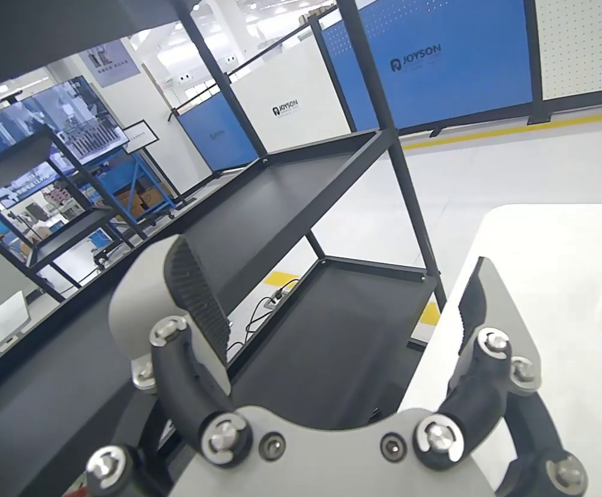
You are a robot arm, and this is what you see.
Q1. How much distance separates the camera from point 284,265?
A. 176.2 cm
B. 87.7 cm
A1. A.

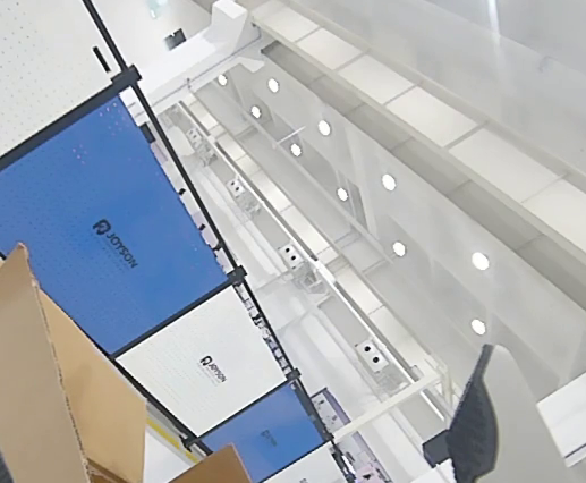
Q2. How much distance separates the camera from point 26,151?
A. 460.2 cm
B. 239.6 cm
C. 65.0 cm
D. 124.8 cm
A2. B.

